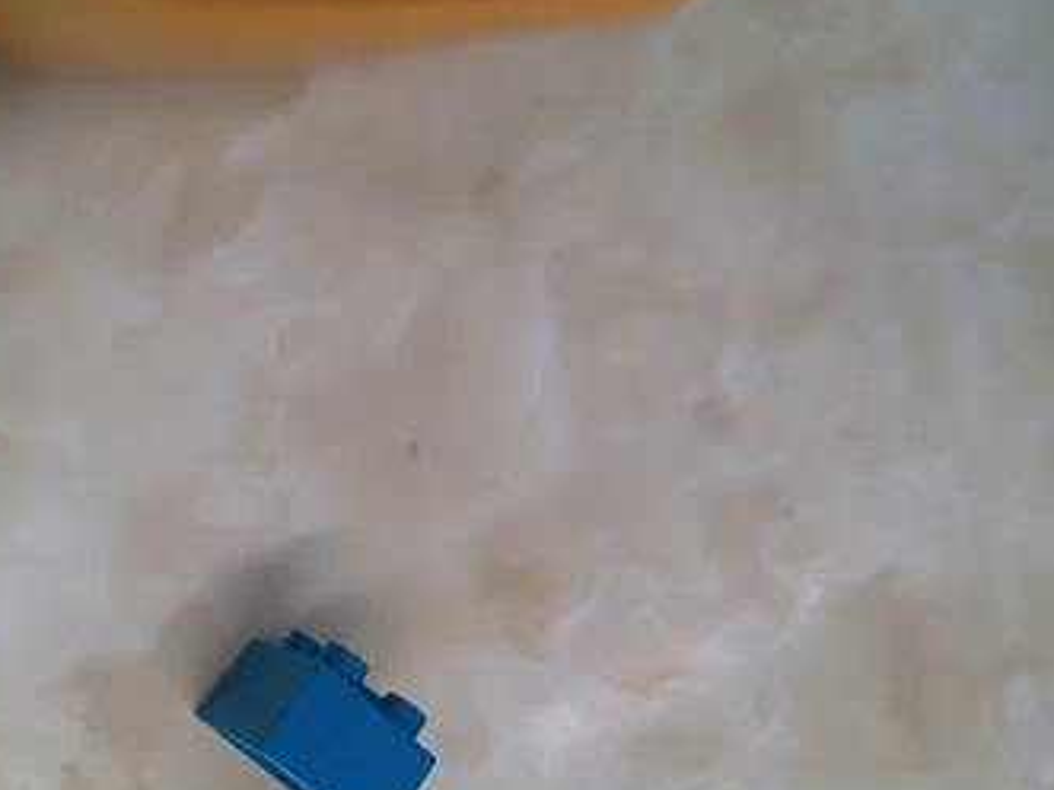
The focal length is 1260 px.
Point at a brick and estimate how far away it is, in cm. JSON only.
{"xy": [320, 734], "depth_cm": 21.9}
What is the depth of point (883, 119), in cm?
31.9
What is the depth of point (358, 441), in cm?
25.4
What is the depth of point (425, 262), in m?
0.260
